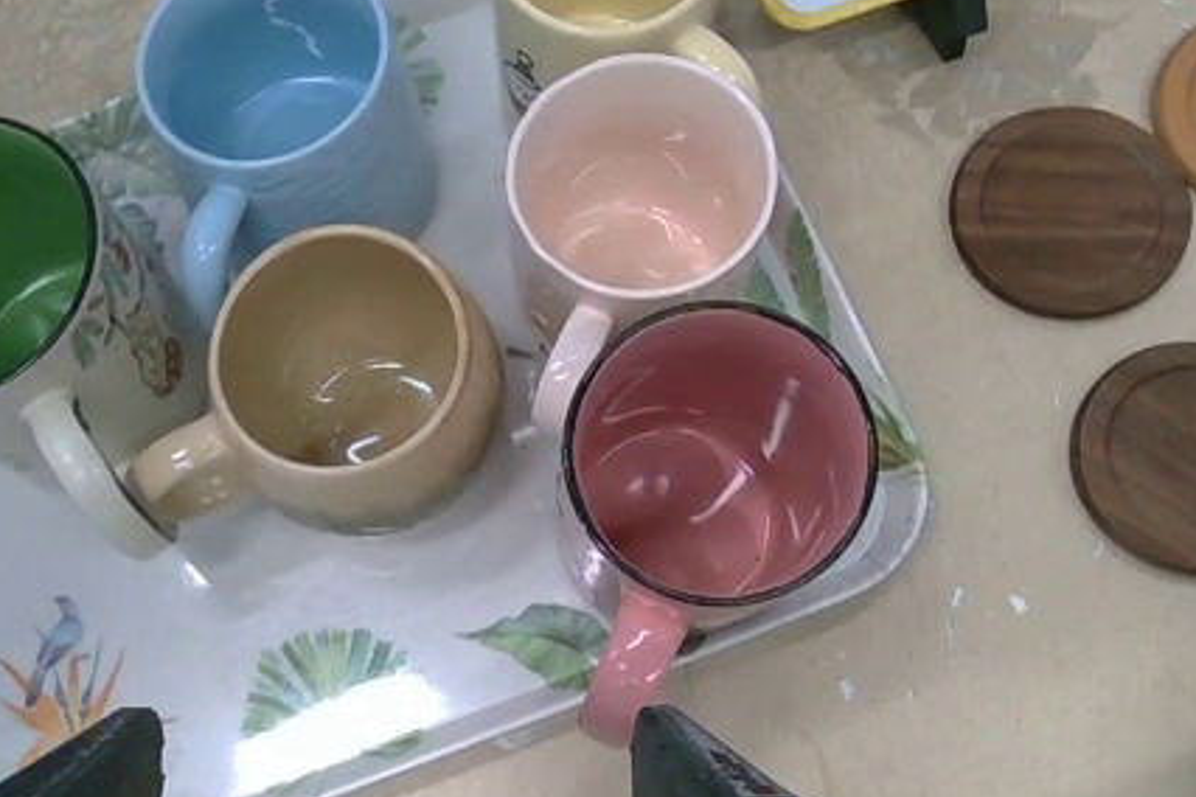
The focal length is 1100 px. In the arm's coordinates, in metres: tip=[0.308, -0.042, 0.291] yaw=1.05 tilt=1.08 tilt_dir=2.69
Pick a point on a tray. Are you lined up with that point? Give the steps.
Tray: pixel (313, 663)
Going straight down, the gripper lands at: (514, 788)
Gap right in the picture ≈ -0.077 m
Gap up in the picture ≈ 0.047 m
Picture right, in the arm's axes = (cos(yaw), sin(yaw)) = (cos(1.05), sin(1.05)) = (0.498, 0.867)
Picture up, in the arm's axes = (-sin(yaw), cos(yaw)) = (-0.867, 0.498)
Move = gap right × picture right + gap up × picture up = -0.077 × (0.498, 0.867) + 0.047 × (-0.867, 0.498) = (-0.079, -0.043) m
Target = tip + move = (0.308, -0.042) + (-0.079, -0.043) = (0.229, -0.085) m
Distance to move = √((-0.079)² + (-0.043)²) = 0.090 m
Lined up (within 0.02 m)? 0.090 ≥ 0.02, so no
